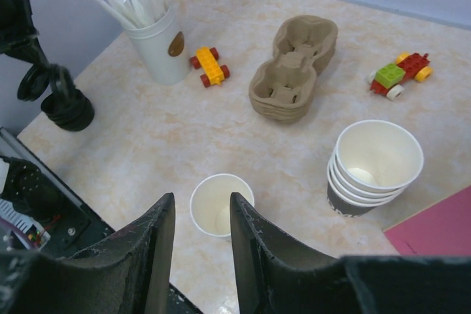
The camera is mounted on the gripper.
Prompt: Which way, and how far, should the hand shift sideways to be centered on the pink sheet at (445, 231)? Round it.
Response: 24 cm to the right

Prompt: How far does the top cup at (378, 150) sit from the gripper fingertips? Round it.
Response: about 31 cm

Prompt: Distance of the pink sheet from the lens? Round it.
Response: about 28 cm

